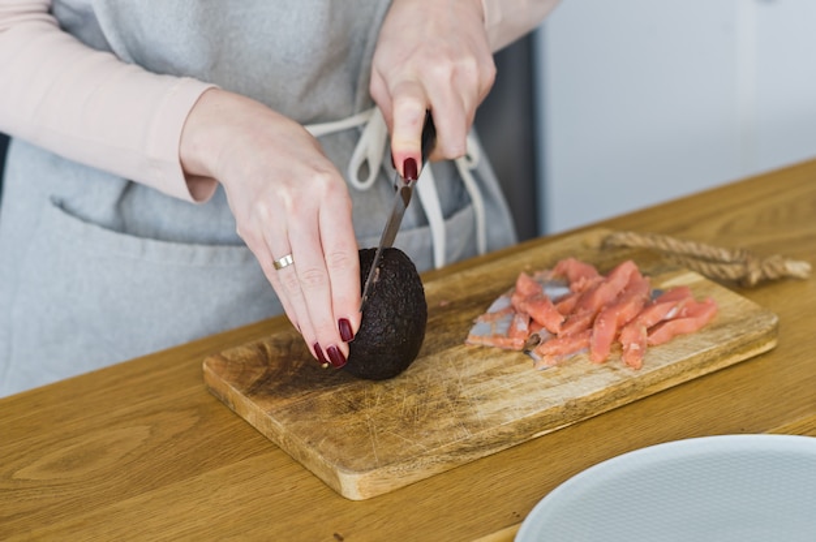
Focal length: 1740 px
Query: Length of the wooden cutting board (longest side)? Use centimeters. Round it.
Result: Roughly 37 centimeters
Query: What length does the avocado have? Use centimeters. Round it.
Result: Roughly 9 centimeters
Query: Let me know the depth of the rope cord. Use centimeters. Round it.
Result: Roughly 135 centimeters
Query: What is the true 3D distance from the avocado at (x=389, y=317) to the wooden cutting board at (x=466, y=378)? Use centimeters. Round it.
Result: Roughly 7 centimeters
